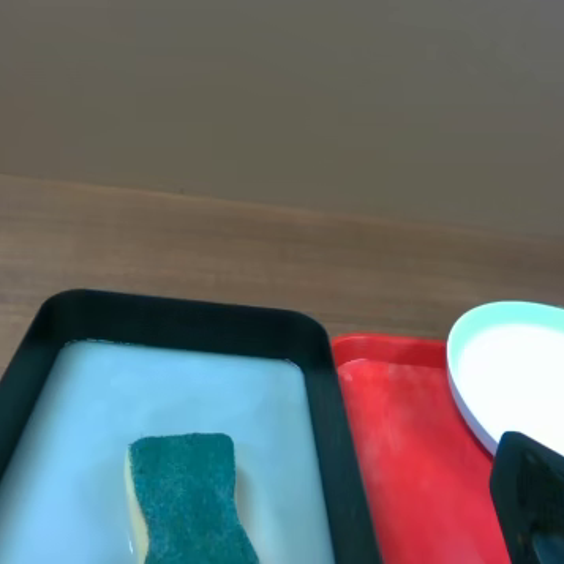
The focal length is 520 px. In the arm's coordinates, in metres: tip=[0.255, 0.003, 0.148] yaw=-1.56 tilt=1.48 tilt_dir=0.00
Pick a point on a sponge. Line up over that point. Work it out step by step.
Sponge: at (179, 466)
Where the gripper would land: below the image
Offset right in the image ~ -0.011 m
Offset up in the image ~ 0.101 m
Image right, in the arm's axes = (cos(yaw), sin(yaw)) = (cos(-1.56), sin(-1.56)) = (0.011, -1.000)
Image up, in the arm's axes = (-sin(yaw), cos(yaw)) = (1.000, 0.011)
Move = offset right * image right + offset up * image up = -0.011 * (0.011, -1.000) + 0.101 * (1.000, 0.011) = (0.101, 0.012) m
Goal = tip + move = (0.255, 0.003) + (0.101, 0.012) = (0.356, 0.015) m
Distance to move = sqrt(0.101**2 + 0.012**2) = 0.102 m
Lined up to begin with (within 0.02 m)? 0.102 >= 0.02, so no
